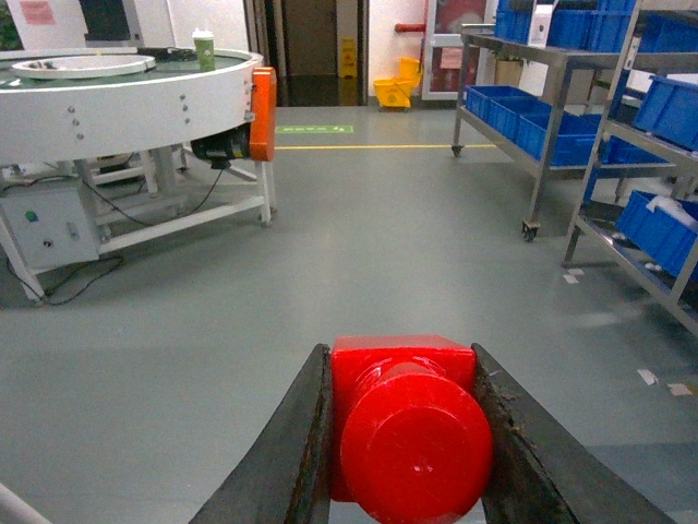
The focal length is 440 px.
| the surface at (644, 134) camera depth | 1.58 meters |
| the surface at (446, 357) camera depth | 0.09 meters |
| the surface at (274, 459) camera depth | 0.07 meters |
| the surface at (243, 78) camera depth | 1.98 meters |
| the surface at (230, 151) camera depth | 2.11 meters |
| the surface at (67, 203) camera depth | 1.70 meters |
| the surface at (678, 88) distance to camera | 1.48 meters |
